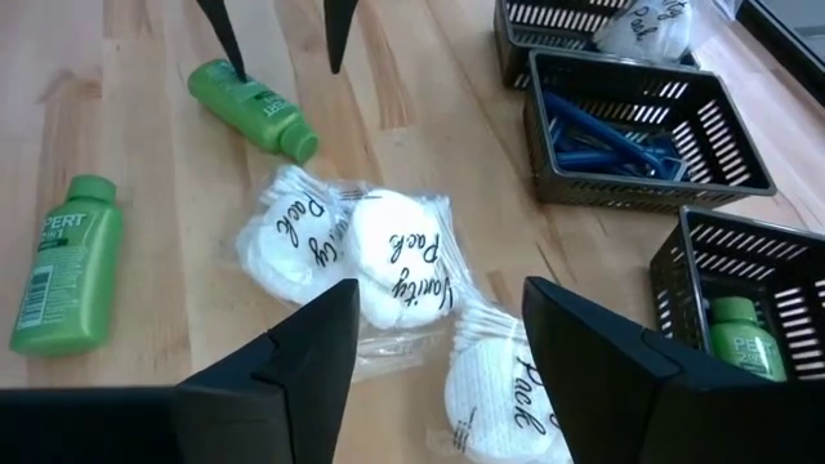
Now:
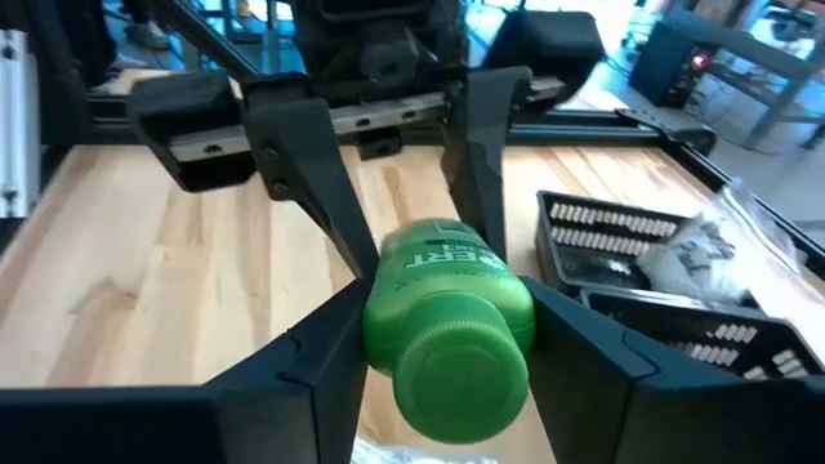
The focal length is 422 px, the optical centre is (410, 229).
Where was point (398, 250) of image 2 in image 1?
moved
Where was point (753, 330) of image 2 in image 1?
[684, 85]
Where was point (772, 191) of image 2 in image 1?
out of view
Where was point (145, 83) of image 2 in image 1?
moved
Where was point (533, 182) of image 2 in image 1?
out of view
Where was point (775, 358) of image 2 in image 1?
[698, 110]
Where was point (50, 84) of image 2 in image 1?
out of view
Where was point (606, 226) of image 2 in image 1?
[565, 1]
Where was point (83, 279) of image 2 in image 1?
[38, 71]
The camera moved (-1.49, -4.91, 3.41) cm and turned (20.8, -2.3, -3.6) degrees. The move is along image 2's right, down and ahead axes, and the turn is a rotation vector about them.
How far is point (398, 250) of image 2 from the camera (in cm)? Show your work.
Same point in image 1: it moved, so can't triangulate
Depth by eye: about 10.5 cm
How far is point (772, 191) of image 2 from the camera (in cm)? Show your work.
Same point in image 1: out of view, so can't triangulate
Depth by eye: about 236.1 cm
